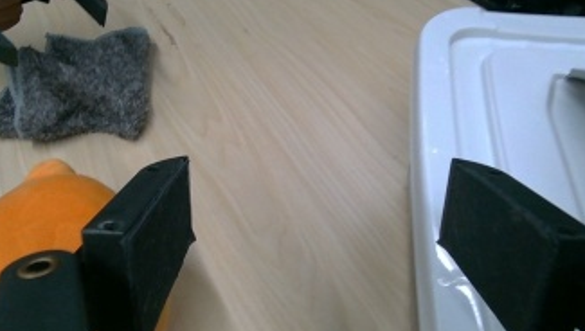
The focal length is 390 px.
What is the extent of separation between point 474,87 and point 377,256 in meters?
0.14

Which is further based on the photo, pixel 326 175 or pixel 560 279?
pixel 326 175

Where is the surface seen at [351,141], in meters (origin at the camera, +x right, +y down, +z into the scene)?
(0.053, -0.022, 0.354)

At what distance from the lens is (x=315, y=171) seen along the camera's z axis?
1.099ft

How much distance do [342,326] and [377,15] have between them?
14.10 inches

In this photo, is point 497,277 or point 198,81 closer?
point 497,277

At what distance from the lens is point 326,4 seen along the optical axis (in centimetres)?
48.2

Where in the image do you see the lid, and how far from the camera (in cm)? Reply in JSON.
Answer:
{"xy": [526, 117], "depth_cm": 19.0}

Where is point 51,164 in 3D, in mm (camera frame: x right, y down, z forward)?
(-155, -1, 244)

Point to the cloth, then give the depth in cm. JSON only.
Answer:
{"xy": [72, 87], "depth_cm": 34.1}

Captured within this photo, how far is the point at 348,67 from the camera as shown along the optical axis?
0.41 meters

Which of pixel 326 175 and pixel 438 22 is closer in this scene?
pixel 438 22

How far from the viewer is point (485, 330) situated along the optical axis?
0.449 ft

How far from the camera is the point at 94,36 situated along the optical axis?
0.46 metres

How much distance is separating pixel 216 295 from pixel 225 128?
156mm

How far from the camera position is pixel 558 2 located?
5.164 feet

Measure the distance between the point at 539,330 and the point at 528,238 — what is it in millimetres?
17

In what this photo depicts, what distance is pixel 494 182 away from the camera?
0.285 ft

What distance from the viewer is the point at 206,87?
0.40 metres
